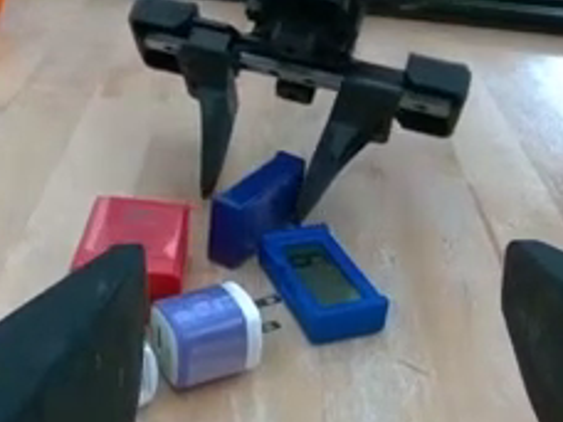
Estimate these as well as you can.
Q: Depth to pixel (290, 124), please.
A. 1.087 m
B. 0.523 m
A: B. 0.523 m
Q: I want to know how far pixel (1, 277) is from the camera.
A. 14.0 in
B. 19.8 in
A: A. 14.0 in
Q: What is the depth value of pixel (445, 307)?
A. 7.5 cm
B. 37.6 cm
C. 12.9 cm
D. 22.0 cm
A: B. 37.6 cm
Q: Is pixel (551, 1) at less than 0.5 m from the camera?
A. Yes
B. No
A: B. No
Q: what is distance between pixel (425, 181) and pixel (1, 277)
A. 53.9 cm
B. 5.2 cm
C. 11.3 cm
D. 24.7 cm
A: D. 24.7 cm
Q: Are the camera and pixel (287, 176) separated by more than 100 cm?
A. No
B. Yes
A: A. No
